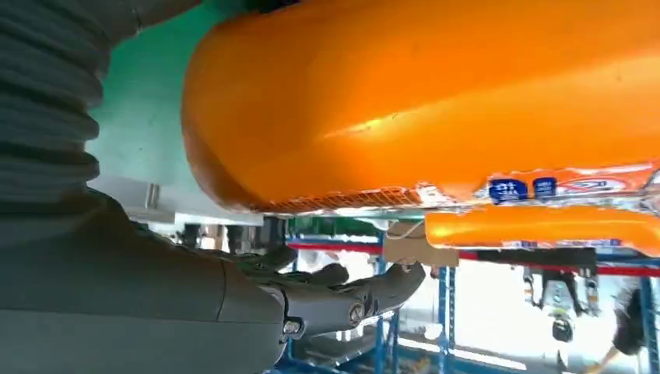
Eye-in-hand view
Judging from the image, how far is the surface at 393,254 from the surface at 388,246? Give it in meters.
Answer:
0.025 meters
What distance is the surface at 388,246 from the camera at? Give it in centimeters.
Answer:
93.9 centimeters
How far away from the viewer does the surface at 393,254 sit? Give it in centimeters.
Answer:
93.7 centimeters
